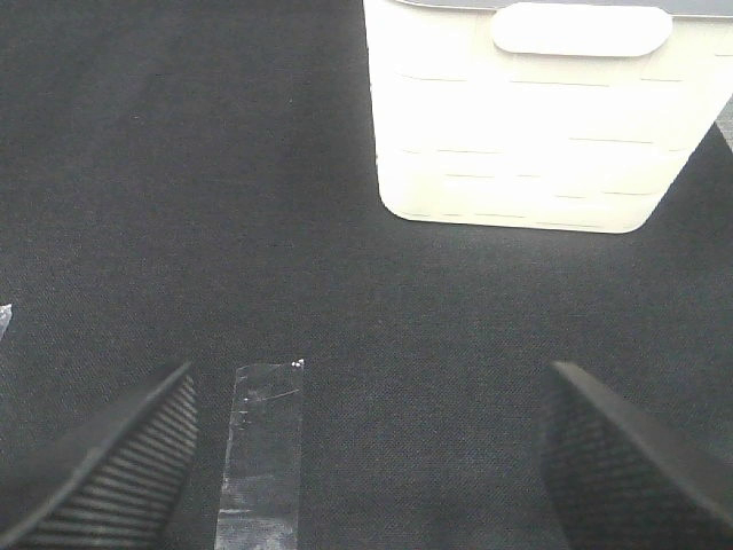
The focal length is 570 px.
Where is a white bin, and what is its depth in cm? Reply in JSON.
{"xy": [528, 125], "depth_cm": 34.6}
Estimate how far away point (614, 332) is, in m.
0.38
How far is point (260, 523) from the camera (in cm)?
31.3
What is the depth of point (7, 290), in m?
0.40
